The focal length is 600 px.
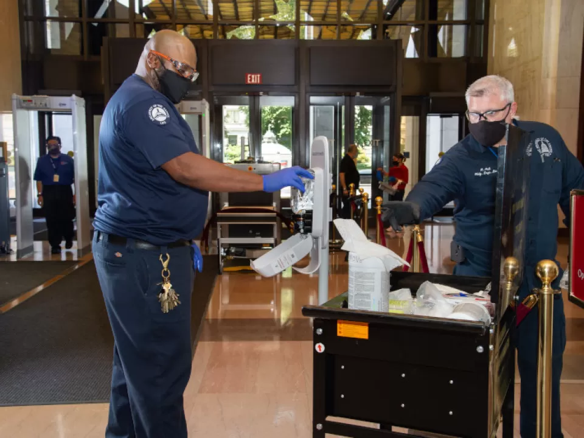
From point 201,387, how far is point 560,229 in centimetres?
822

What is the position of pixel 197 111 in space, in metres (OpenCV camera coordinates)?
(-1.33, -1.52, 8.38)

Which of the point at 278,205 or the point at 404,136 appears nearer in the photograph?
the point at 278,205

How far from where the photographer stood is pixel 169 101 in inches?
84.7

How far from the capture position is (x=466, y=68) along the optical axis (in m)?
12.6

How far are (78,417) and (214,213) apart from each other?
3968 millimetres

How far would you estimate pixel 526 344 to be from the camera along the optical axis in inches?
87.7

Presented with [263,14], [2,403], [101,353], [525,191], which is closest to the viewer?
[525,191]

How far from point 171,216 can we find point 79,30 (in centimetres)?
1210

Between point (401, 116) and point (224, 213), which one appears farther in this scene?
point (401, 116)

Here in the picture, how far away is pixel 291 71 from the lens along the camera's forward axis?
1053 cm

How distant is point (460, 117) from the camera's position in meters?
12.7

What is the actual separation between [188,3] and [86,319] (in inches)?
372

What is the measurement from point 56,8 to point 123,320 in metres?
12.5

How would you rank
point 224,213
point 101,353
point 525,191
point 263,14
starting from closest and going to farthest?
point 525,191
point 101,353
point 224,213
point 263,14

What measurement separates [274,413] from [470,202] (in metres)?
1.45

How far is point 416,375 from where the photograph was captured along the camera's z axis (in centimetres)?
156

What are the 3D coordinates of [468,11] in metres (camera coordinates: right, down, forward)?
(3.76, -4.44, 12.73)

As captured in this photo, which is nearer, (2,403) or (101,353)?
(2,403)

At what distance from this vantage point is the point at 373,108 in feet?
37.8

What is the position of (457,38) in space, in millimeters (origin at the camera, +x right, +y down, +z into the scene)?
(3559, -3872, 12789)

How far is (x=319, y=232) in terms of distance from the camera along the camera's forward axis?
6.02ft

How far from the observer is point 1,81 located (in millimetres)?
11195
